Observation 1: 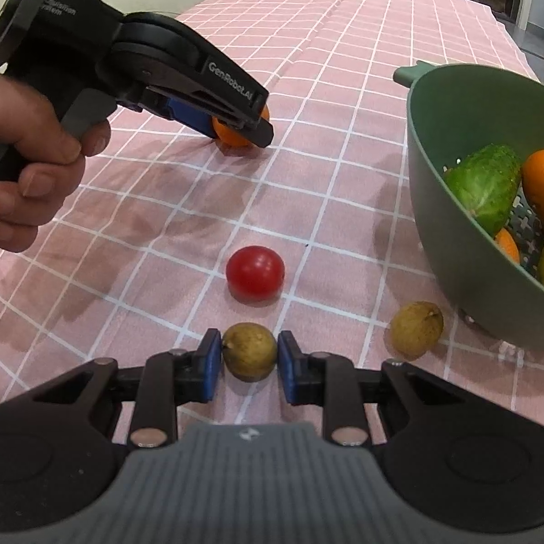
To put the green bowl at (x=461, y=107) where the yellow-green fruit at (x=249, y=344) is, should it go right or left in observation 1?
left
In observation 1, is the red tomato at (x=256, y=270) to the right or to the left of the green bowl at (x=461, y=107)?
left
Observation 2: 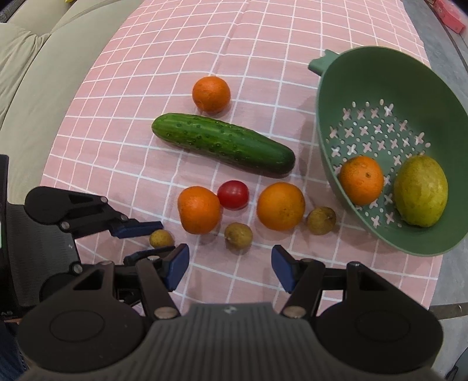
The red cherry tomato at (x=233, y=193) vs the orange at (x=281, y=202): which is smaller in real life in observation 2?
the red cherry tomato
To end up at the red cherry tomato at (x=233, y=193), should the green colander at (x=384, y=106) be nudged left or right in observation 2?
left
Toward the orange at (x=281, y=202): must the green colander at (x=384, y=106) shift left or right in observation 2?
left
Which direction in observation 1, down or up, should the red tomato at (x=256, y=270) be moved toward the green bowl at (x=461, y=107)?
up
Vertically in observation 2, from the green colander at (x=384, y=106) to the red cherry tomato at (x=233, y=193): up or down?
down
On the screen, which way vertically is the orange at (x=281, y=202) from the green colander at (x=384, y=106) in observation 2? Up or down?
down
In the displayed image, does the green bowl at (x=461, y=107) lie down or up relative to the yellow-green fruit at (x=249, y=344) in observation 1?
up
